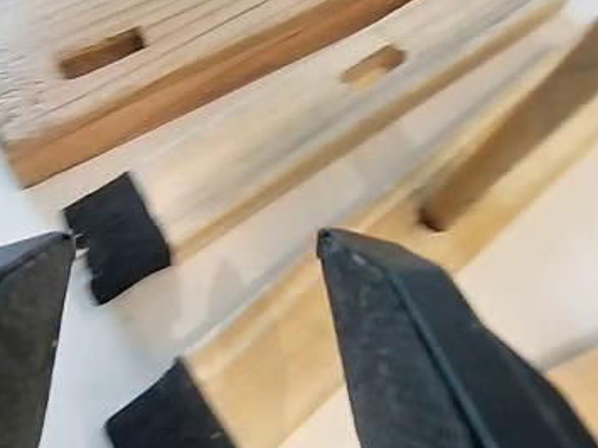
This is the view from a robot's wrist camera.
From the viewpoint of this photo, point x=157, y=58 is 18.2 cm away.
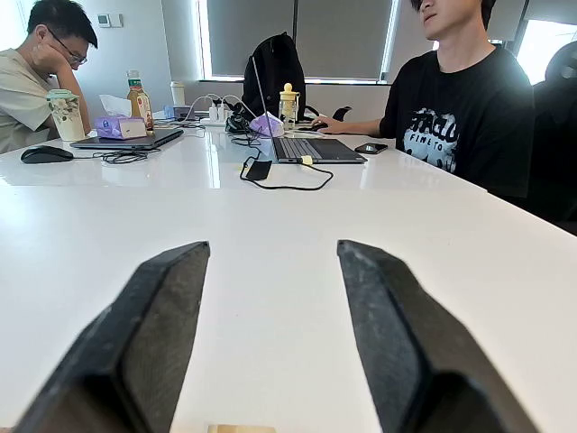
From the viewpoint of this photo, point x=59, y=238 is 32.2 cm away.
